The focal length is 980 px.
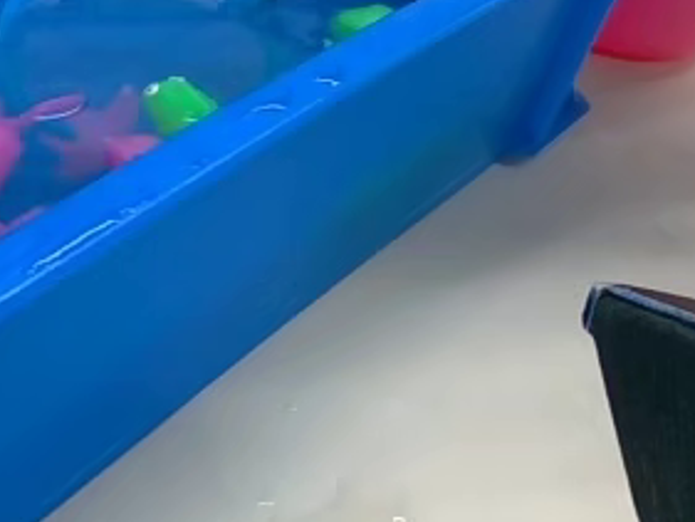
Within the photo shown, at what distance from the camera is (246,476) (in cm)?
21.3

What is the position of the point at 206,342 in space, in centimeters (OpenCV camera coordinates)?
(-3.1, 1.7, 20.7)

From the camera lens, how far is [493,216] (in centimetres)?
29.6

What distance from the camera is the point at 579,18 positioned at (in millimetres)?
282

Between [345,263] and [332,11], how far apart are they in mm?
104

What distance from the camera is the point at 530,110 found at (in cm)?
30.4

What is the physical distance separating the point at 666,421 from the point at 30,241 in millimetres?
83

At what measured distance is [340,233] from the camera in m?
0.23

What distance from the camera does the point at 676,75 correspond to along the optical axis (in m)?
0.38

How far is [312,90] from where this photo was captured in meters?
0.17

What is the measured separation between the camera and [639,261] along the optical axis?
29.8cm

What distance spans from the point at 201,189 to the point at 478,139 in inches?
5.71

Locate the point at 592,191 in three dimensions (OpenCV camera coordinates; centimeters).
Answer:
(7.4, -2.1, 31.8)

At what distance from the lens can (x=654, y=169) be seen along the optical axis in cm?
33.5

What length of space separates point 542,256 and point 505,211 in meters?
0.02

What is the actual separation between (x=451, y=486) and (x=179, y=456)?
0.06 meters

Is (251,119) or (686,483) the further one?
(251,119)

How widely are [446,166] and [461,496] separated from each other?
93 millimetres

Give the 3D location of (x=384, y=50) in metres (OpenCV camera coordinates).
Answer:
(0.006, -0.038, 0.183)
